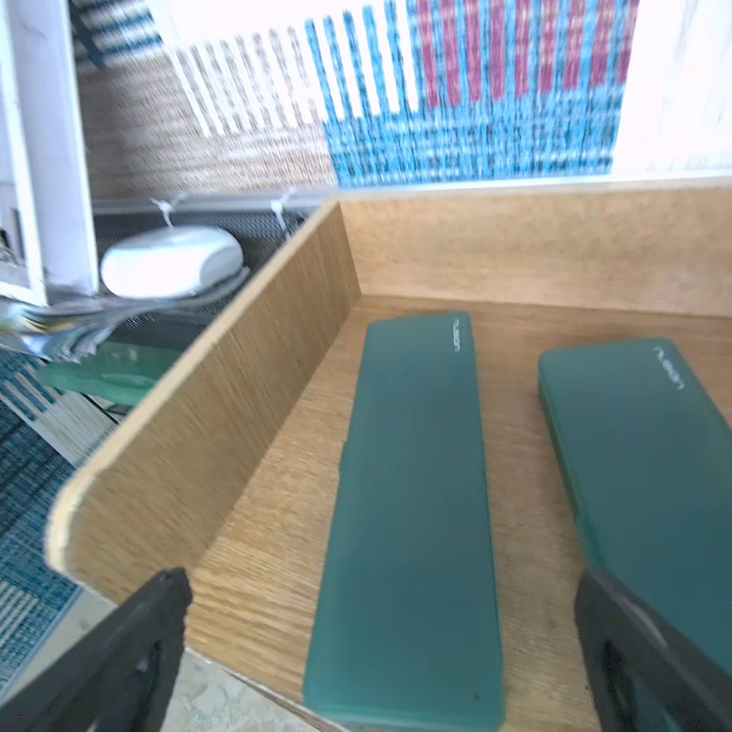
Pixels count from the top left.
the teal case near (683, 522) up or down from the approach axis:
down
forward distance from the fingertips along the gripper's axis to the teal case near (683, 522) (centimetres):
5.3
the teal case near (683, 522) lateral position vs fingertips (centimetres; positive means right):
11.4
